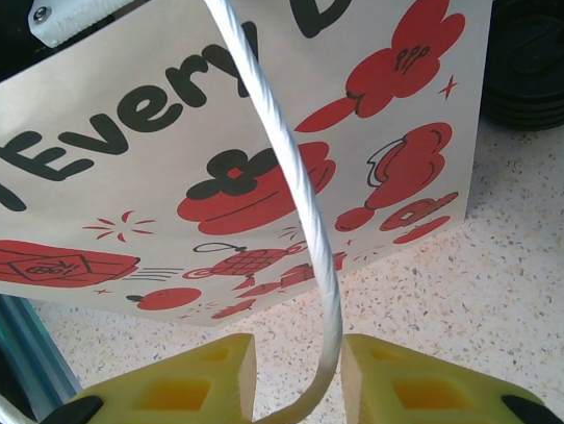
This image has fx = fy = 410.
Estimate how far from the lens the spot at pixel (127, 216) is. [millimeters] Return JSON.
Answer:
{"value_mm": 140}
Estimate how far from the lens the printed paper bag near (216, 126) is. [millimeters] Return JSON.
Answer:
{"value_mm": 113}
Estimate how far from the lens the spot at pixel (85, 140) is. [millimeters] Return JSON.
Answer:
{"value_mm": 105}
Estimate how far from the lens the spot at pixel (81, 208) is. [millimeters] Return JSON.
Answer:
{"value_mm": 129}
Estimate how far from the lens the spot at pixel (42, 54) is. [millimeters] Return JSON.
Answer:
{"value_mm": 121}
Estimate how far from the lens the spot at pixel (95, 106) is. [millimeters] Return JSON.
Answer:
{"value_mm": 97}
